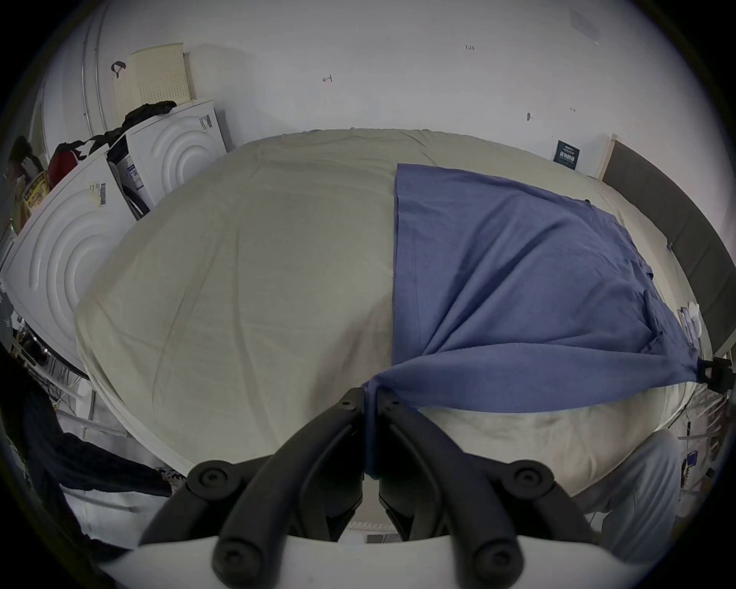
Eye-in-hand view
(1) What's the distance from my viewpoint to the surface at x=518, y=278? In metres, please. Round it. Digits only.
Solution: 0.20
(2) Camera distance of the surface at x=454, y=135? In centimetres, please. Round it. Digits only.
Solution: 69
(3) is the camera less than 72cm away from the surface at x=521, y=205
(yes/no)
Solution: Yes
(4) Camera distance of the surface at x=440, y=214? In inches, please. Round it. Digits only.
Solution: 11
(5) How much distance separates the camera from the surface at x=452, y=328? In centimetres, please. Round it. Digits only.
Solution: 17
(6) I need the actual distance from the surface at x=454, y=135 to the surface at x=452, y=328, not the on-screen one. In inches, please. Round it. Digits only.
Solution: 35
